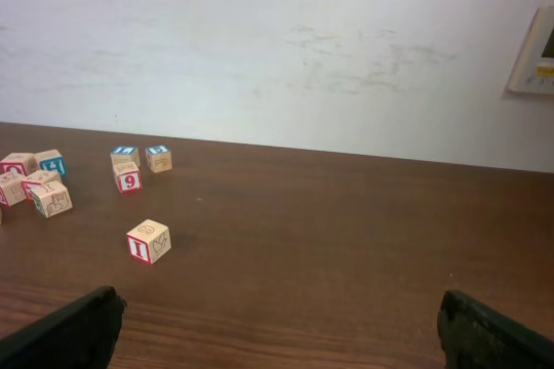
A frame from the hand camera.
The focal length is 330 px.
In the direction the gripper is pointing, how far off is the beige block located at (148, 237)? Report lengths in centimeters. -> About 20.6 centimeters.
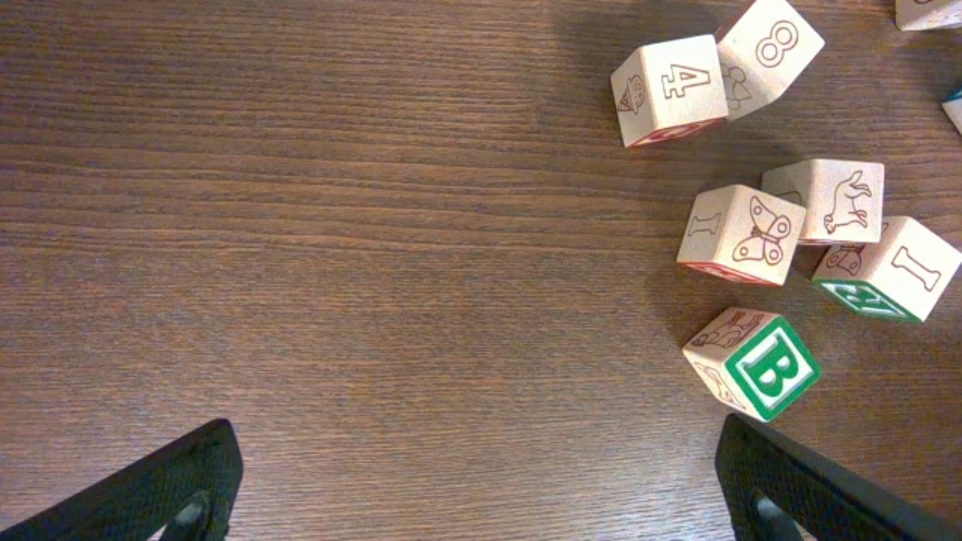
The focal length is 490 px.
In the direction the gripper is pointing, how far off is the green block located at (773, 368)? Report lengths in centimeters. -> About 7.5 centimeters.
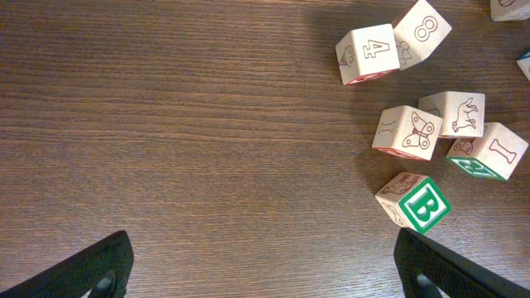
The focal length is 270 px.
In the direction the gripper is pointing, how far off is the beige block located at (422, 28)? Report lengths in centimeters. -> About 12.5 centimeters.
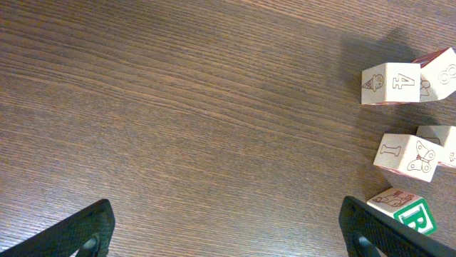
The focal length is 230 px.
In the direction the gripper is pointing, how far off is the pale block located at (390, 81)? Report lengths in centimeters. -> About 10.5 centimeters.
